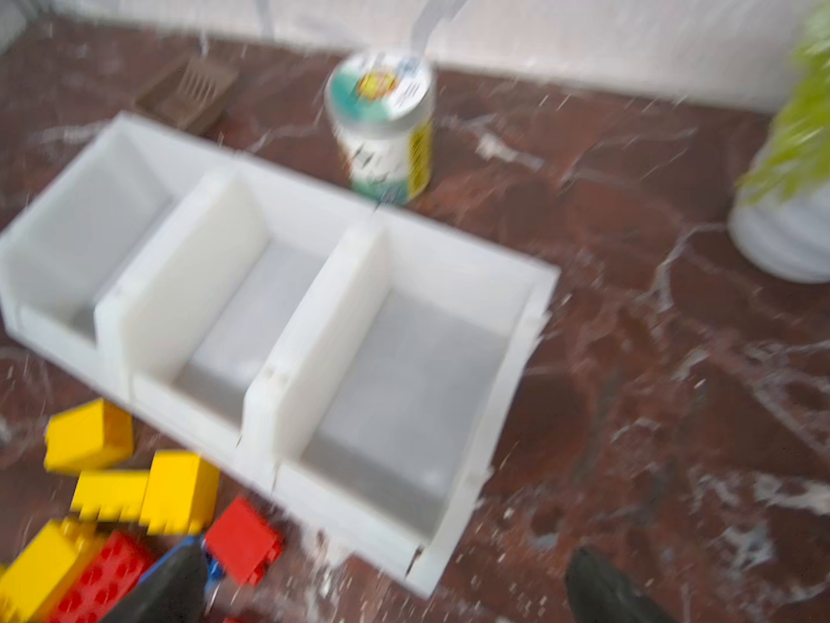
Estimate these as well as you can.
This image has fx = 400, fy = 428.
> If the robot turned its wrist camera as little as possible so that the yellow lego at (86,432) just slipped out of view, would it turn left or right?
right
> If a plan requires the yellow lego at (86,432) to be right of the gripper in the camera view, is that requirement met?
no
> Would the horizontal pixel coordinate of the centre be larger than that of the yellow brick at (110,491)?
yes
